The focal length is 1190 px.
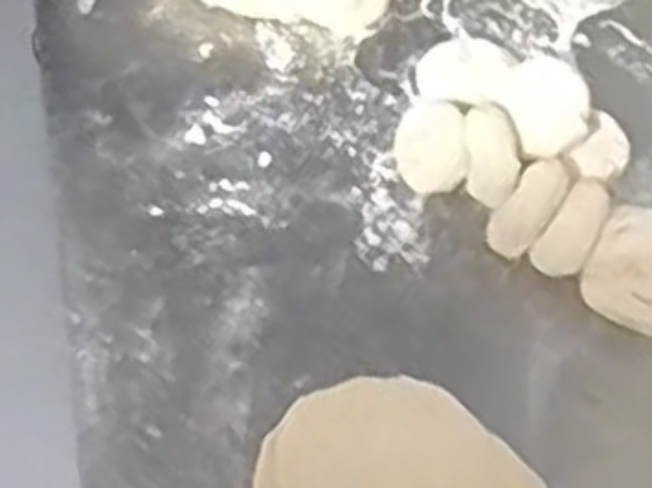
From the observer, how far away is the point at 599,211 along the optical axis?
740 mm

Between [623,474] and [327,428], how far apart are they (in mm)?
170

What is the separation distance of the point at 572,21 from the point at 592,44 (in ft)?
0.084

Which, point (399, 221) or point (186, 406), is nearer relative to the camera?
point (186, 406)

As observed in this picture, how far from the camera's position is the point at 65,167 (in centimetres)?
77.3

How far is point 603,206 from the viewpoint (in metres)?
0.741

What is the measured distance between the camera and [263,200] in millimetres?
787

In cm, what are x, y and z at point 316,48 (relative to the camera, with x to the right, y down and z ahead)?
(-0.7, -14.0, 85.0)

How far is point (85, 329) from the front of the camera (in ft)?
2.351

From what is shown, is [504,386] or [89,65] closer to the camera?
[504,386]

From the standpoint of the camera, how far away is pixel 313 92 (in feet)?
2.719

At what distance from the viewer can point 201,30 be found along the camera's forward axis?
0.849 metres

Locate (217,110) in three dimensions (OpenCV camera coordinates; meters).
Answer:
(-0.074, -0.091, 0.812)

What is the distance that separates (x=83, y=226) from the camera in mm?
749

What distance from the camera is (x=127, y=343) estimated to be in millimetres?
714

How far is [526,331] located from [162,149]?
0.267 meters

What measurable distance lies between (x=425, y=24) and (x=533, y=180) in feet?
0.587

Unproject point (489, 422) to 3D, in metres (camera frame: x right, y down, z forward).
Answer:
(0.095, 0.105, 0.705)

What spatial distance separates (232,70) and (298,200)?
0.376ft

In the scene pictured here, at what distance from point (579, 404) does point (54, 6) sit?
45.9cm

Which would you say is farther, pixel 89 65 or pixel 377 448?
pixel 89 65
